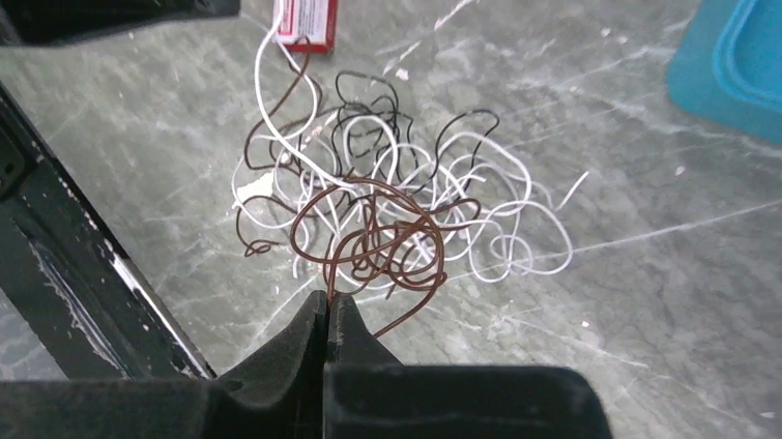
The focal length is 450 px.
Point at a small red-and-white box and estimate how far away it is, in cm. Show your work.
Location: (319, 20)
Edge pixels: (280, 26), (335, 26)
Span in the image = 335 - 280 = 55 px
Real span ≈ 3.6 cm
Distance from the camera = focal length · real span / span in the image = 450 · 3.6 / 55 = 29.5 cm
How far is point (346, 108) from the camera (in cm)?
30.7
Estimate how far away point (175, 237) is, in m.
0.35
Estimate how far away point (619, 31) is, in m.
0.26
